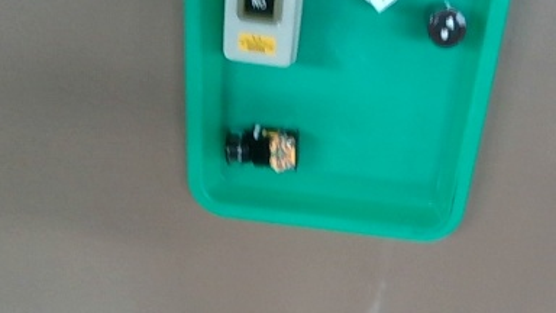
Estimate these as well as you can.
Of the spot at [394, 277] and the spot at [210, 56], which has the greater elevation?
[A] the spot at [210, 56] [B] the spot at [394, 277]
[A] the spot at [210, 56]

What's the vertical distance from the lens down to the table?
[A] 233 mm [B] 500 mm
[B] 500 mm

